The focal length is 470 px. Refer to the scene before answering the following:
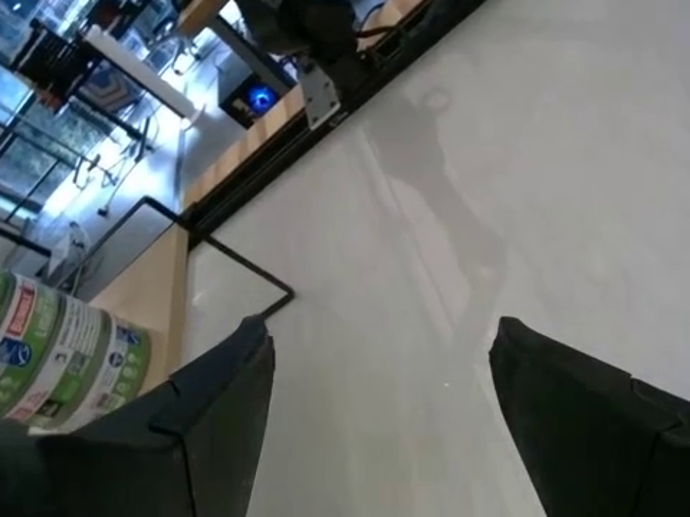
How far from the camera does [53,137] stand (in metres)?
4.20

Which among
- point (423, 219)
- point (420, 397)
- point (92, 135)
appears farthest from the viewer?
point (92, 135)

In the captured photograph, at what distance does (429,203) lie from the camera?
44.1 cm

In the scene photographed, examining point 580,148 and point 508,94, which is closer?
point 580,148

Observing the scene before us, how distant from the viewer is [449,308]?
372 mm

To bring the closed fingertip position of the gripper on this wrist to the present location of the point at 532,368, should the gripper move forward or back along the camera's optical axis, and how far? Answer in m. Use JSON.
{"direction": "back", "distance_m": 0.023}

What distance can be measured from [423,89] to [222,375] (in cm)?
51.8

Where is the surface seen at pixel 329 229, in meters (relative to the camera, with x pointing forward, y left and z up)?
(0.523, 0.017, 0.033)

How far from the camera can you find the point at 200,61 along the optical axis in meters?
4.00

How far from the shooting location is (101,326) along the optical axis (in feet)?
1.02

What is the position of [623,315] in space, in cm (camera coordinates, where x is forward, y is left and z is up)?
(28.7, -17.1, -3.5)

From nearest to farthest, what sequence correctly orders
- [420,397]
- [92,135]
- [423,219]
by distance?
[420,397]
[423,219]
[92,135]

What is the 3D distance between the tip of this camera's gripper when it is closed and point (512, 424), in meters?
0.03

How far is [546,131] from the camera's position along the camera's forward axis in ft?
1.29

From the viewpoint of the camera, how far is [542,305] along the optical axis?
12.71 inches

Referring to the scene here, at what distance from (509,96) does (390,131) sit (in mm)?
141

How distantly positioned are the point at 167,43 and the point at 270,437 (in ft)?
14.36

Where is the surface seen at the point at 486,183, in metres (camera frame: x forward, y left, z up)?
(0.407, -0.123, 0.065)

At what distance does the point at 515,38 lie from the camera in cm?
47.5

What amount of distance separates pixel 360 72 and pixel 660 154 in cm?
35.6

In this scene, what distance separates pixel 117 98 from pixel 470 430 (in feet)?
15.03

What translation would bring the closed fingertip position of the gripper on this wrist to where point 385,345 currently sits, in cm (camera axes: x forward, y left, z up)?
(28.5, -2.6, -5.4)

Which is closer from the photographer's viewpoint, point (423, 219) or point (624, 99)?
point (624, 99)

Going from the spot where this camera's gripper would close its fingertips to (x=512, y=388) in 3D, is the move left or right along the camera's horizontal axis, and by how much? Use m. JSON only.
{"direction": "right", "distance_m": 0.025}

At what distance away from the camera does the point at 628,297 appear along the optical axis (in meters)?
0.29

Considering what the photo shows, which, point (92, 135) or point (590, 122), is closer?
point (590, 122)

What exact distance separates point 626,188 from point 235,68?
229.1 cm
